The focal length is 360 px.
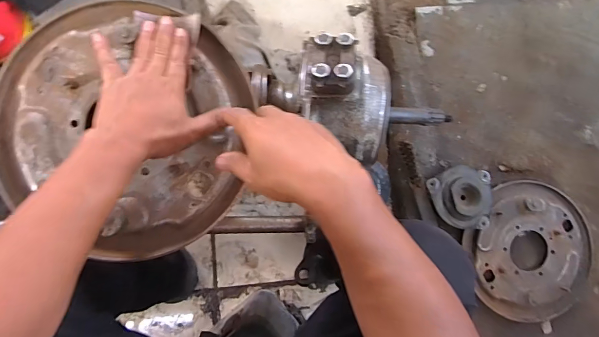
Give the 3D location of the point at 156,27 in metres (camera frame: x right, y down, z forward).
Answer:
(-0.164, -0.163, 0.432)

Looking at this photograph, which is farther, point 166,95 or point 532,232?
point 532,232

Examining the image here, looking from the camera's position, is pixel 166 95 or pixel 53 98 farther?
pixel 53 98

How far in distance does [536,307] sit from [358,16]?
75.3cm

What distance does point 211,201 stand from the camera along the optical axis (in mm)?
438

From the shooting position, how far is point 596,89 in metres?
0.81

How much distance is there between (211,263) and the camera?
2.585 feet

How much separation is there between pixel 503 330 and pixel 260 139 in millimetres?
762

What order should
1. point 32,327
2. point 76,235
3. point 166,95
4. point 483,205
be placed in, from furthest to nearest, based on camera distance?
point 483,205, point 166,95, point 76,235, point 32,327

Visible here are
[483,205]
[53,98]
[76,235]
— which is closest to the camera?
[76,235]

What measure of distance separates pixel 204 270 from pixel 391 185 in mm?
446

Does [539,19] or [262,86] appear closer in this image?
[262,86]

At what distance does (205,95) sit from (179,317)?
544mm

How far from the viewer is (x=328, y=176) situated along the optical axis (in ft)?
0.88

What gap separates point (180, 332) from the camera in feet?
2.54

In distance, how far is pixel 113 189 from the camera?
0.34 metres

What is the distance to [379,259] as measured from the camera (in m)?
0.27

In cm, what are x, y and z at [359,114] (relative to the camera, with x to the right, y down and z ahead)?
(7.3, -6.5, 43.7)

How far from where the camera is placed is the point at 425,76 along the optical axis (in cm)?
80.8

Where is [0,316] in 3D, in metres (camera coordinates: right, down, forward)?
(-0.212, 0.105, 0.273)

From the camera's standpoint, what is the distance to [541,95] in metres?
0.81

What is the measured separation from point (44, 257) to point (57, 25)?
294mm

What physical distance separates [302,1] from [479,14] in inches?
16.04
